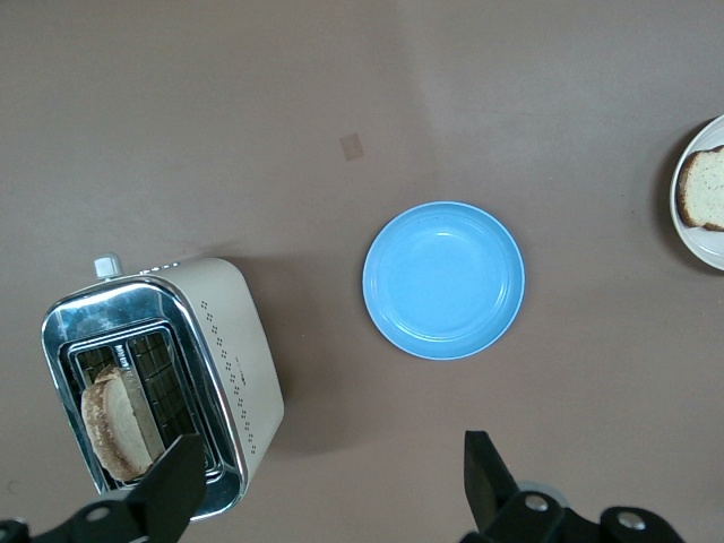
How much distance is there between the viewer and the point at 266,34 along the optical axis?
53.3cm

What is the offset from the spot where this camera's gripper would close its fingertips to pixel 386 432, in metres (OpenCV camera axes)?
(0.039, 0.153, 0.436)

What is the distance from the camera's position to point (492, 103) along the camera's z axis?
533 millimetres

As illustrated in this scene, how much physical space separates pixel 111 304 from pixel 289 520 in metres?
0.418

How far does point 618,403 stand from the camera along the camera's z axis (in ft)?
1.903

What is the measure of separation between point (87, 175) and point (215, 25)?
25.4cm

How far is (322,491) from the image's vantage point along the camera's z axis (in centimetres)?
61.8

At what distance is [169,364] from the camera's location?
439 millimetres

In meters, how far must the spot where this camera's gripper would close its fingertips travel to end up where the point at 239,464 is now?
0.306

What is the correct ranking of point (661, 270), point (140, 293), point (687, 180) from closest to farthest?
1. point (140, 293)
2. point (687, 180)
3. point (661, 270)

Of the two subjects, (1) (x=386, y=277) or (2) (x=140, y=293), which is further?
(1) (x=386, y=277)

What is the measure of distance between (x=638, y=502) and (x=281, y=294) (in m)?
0.568

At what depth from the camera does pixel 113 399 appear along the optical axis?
1.273 ft

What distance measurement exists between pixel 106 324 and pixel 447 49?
48.0 cm

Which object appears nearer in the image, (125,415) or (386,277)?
(125,415)

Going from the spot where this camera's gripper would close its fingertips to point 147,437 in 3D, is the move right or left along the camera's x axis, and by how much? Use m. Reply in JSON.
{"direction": "left", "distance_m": 0.197}

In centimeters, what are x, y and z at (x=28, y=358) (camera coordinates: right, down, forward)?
(-47.0, 11.4, 60.7)

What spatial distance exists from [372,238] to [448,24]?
10.73 inches

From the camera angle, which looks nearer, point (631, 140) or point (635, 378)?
point (631, 140)

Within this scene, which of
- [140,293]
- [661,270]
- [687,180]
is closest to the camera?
[140,293]

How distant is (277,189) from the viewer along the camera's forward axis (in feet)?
1.835

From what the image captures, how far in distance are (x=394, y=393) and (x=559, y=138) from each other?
38.7 cm

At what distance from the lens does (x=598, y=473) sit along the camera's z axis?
1.955 ft

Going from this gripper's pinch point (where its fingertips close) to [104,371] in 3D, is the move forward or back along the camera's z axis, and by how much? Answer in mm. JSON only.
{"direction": "forward", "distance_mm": 243}

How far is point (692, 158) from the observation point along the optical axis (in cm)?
51.7

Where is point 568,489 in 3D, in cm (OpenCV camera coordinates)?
(28.1, 29.5, 60.2)

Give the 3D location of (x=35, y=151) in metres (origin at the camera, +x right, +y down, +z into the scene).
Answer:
(-0.429, -0.163, 0.565)
